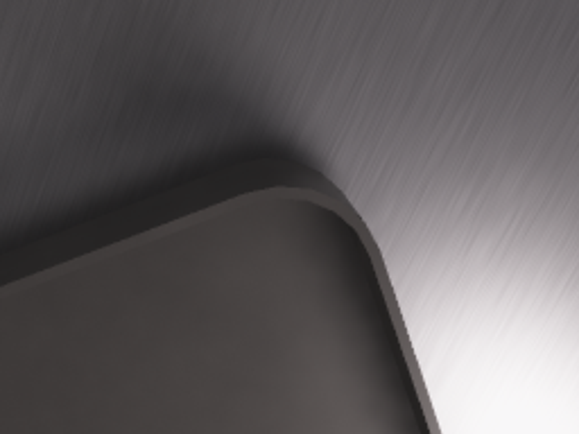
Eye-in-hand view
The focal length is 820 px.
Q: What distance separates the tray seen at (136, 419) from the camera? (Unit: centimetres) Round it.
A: 32
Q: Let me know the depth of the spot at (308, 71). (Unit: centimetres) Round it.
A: 29
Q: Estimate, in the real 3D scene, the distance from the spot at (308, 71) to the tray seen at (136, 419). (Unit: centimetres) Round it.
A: 15
